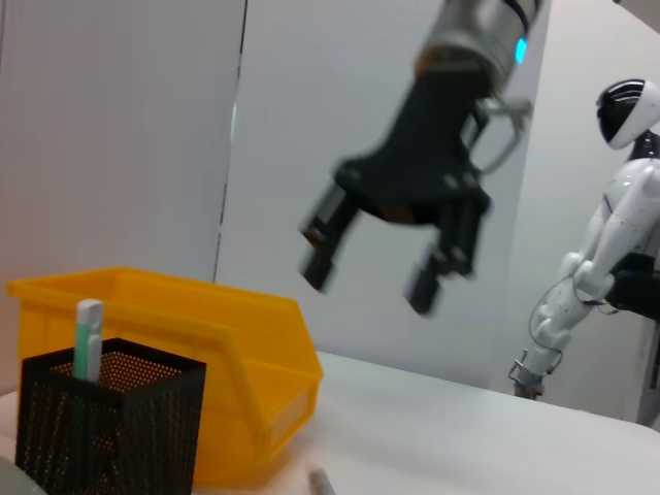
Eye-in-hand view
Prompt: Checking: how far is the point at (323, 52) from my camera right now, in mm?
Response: It's about 838mm away.

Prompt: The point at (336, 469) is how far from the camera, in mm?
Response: Roughly 503mm from the viewpoint.

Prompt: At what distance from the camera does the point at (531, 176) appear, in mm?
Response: I'd estimate 2316mm.

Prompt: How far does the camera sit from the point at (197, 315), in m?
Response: Around 0.568m.

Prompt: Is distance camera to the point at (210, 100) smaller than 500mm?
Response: No.

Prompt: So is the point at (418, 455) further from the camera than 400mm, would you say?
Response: Yes.

